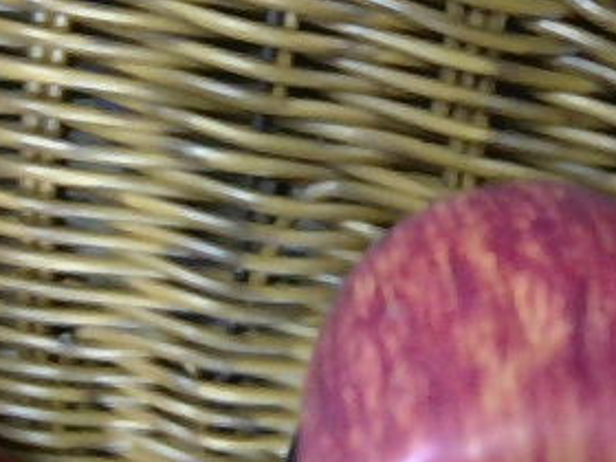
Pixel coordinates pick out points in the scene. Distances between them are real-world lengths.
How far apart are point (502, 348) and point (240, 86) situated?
8.7 cm

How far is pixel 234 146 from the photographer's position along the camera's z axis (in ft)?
0.592

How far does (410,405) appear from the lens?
0.103m

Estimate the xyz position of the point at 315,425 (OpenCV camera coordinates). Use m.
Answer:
(0.001, 0.021, 0.115)

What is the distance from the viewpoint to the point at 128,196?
186 millimetres

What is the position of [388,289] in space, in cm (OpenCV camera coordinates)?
(0.9, 0.7, 11.5)

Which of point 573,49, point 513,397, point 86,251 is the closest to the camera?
point 513,397

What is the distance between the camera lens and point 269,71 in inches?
6.77

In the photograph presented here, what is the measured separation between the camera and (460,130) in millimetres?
171

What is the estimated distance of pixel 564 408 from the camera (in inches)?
3.85

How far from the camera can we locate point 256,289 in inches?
7.48

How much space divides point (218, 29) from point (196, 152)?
0.023m

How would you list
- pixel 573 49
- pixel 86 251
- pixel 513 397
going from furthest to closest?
pixel 86 251 → pixel 573 49 → pixel 513 397

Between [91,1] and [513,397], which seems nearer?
[513,397]

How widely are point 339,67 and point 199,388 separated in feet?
0.225

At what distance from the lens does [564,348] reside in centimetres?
10.1

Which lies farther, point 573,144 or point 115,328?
point 115,328

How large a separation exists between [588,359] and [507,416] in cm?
1.0

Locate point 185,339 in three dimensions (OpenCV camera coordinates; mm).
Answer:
(-23, 20, 198)

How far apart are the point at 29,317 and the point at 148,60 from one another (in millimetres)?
57

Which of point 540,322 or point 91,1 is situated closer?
point 540,322

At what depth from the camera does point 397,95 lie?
17.3 cm
